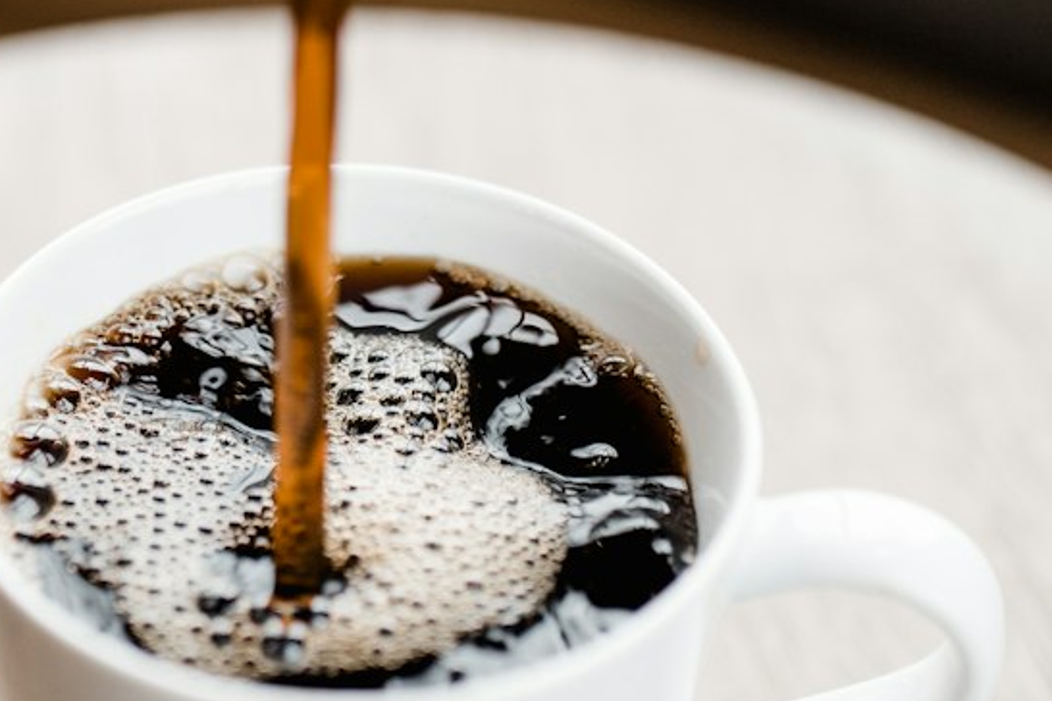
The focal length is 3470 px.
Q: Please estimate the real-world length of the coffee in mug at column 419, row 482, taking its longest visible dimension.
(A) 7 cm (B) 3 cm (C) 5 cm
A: A
